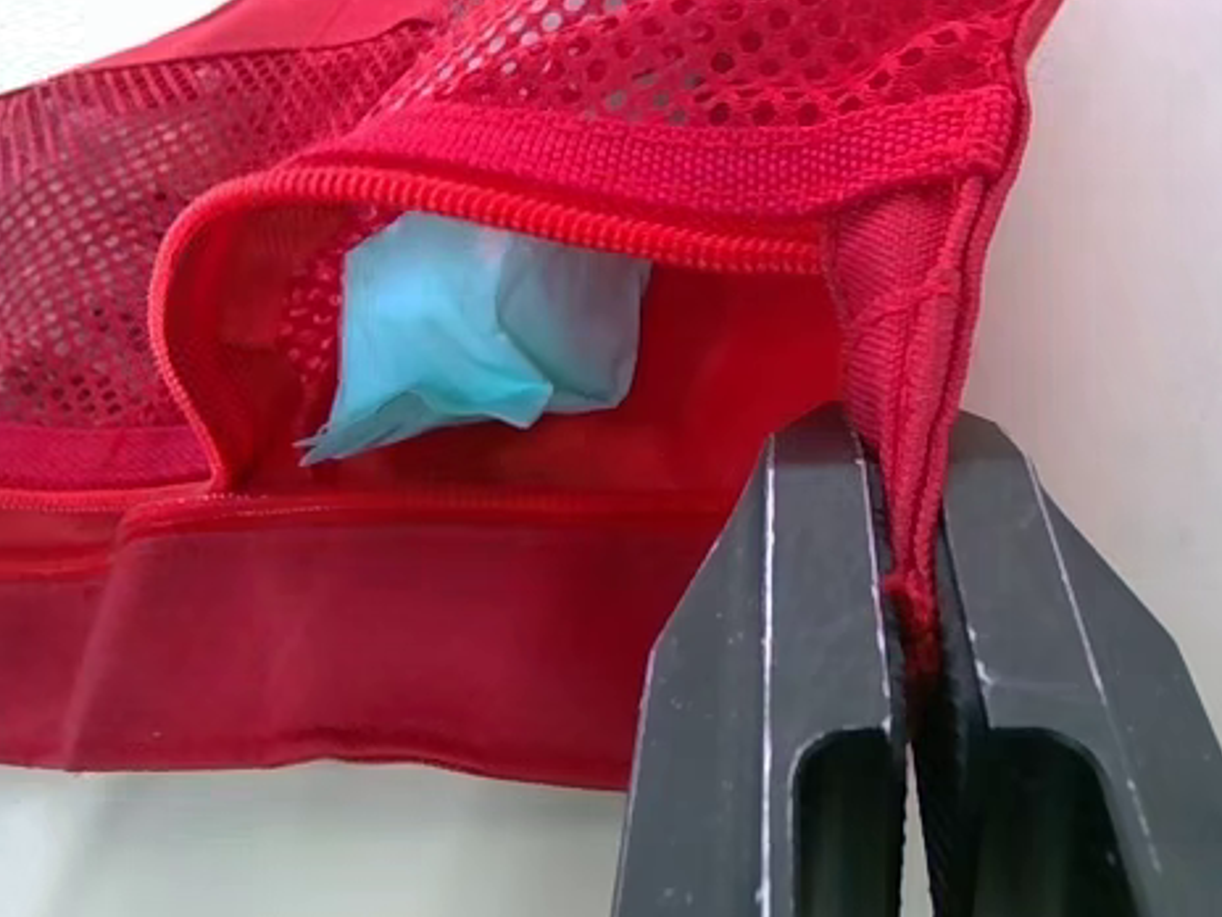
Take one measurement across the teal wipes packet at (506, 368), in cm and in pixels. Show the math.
True size ≈ 3.4 cm
Endpoints: (339, 331), (622, 394)
Apparent size = √((622 - 339)² + (394 - 331)²) = 290 px
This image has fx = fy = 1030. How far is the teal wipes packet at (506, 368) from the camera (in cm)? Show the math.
Distance from the camera = focal length · true size / apparent size = 1030 · 3.4 / 290 = 12.1 cm
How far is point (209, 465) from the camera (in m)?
0.137
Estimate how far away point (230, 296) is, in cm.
12.2
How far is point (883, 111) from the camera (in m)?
0.099
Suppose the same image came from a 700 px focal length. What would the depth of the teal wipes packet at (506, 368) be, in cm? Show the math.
Distance from the camera = focal length · true size / apparent size = 700 · 3.4 / 290 = 8.2 cm
